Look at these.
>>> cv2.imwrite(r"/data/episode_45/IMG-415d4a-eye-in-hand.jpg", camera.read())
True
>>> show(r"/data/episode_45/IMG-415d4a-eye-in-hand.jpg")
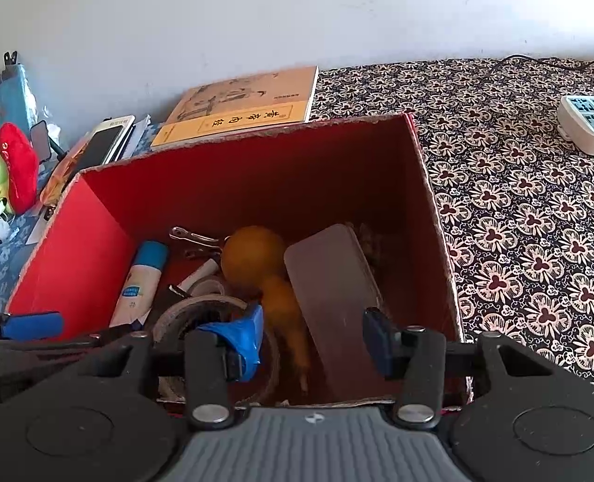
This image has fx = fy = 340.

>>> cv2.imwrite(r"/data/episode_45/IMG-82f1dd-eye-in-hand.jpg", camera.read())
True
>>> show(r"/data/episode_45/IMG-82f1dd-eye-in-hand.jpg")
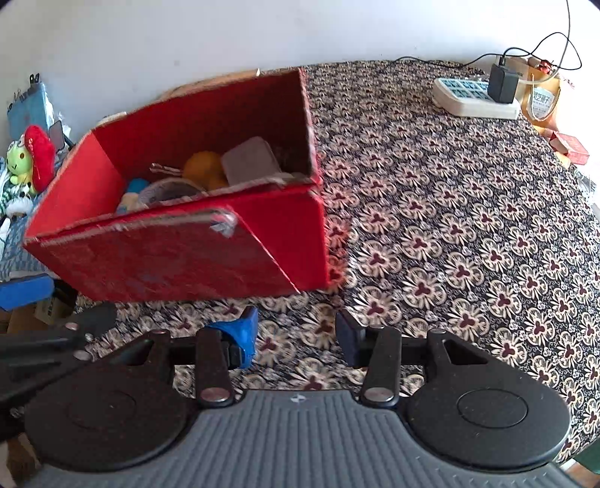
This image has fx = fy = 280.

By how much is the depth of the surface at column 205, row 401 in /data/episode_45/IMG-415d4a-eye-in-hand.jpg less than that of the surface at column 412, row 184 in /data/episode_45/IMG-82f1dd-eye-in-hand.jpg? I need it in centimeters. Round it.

25cm

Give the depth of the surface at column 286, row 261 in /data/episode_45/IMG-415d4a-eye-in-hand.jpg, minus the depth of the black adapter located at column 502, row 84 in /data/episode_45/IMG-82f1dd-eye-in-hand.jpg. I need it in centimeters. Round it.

-7cm

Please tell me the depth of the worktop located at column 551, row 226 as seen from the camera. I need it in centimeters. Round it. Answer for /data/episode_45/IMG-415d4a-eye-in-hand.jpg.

~27cm

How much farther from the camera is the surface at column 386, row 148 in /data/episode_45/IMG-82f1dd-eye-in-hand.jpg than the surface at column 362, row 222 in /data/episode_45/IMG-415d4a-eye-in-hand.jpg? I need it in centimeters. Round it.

6cm

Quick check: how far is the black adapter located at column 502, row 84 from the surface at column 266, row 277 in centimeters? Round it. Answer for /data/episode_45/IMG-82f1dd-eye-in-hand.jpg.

~48cm

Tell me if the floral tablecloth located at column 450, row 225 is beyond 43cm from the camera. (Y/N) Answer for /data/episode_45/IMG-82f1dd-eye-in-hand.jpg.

N

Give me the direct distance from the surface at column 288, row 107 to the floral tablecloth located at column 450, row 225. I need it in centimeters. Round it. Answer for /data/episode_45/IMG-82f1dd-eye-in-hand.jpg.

~22cm

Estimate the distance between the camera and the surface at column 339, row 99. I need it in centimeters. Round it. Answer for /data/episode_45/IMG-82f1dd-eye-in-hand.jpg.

~45cm

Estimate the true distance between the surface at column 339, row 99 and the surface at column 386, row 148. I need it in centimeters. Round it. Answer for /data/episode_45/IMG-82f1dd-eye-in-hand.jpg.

~16cm

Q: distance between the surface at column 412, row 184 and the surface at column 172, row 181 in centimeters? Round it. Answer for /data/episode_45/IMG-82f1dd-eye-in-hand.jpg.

~27cm

